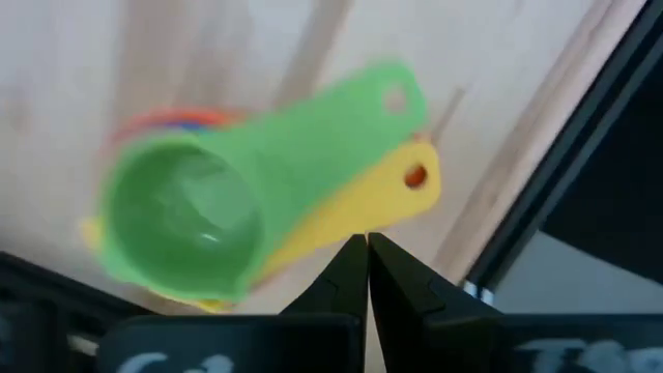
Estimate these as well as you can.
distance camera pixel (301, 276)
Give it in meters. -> The camera is 0.211 m from pixel (301, 276).
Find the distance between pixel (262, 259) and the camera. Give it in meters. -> It's 0.132 m away.
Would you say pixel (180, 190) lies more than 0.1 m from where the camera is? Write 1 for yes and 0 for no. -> 1
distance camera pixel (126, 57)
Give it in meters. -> Roughly 0.166 m.
